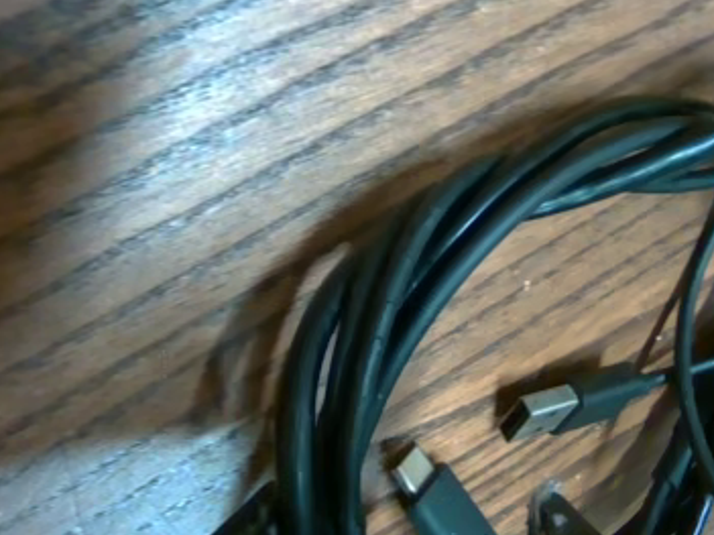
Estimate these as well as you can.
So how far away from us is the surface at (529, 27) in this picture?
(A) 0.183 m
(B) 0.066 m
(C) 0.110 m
C
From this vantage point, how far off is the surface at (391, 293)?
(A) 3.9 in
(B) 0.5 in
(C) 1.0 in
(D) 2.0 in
A
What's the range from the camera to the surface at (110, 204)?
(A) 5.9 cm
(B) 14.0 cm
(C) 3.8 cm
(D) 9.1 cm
D
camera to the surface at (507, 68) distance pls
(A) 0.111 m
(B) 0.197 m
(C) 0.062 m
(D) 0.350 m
A
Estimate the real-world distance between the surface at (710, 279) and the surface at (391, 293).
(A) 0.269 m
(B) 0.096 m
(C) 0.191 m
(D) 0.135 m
B
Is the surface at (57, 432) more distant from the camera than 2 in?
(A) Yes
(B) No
A
